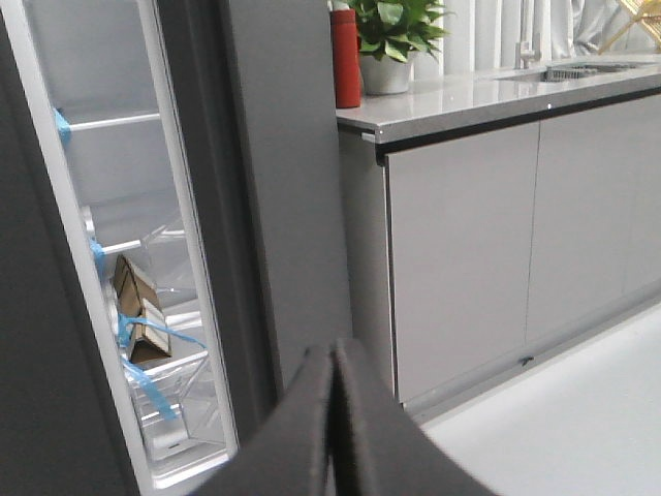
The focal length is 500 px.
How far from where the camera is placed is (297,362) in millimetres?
720

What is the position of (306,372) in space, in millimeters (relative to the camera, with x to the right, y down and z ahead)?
(-6, 27, 100)

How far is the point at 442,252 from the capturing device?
1.277 meters

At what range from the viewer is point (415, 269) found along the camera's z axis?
1.242 m

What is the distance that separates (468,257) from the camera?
4.377 feet

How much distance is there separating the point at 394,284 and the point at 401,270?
39mm

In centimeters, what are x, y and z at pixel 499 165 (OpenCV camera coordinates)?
(42.1, -18.3, 129.7)

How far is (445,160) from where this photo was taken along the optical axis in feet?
3.926

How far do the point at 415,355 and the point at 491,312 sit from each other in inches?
10.96

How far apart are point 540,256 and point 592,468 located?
1.876ft

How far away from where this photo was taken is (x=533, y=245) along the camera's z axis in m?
1.443

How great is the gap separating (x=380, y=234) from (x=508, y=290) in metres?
0.494

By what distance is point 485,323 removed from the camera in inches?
56.94

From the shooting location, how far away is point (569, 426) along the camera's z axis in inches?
48.86

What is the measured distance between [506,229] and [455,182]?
253 millimetres

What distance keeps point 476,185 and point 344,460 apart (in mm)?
1256

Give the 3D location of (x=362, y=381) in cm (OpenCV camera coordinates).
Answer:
(0.5, 2.7, 9.6)

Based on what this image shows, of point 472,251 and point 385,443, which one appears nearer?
point 385,443

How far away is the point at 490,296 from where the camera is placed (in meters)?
1.422
